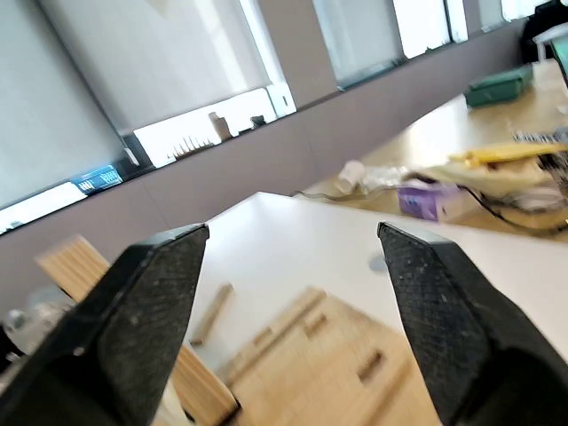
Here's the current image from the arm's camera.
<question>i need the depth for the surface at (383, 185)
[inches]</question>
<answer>roughly 24.6in</answer>
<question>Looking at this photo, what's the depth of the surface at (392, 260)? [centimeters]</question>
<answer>roughly 9.3cm</answer>
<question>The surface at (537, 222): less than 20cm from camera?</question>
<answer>nope</answer>
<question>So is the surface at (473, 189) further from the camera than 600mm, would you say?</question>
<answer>nope</answer>
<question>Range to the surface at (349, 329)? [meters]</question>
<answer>roughly 0.281m</answer>
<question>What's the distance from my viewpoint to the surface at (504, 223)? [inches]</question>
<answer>roughly 14.8in</answer>
